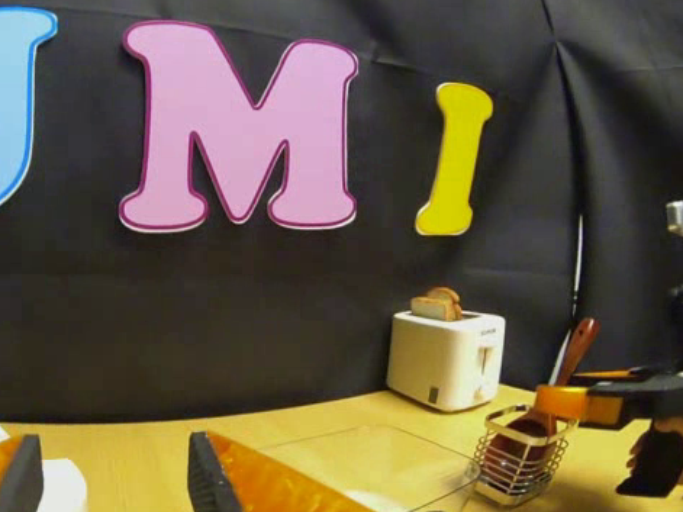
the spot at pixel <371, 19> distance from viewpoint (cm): 68.0
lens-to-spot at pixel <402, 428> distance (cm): 68.8
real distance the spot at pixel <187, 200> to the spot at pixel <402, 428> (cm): 50.4
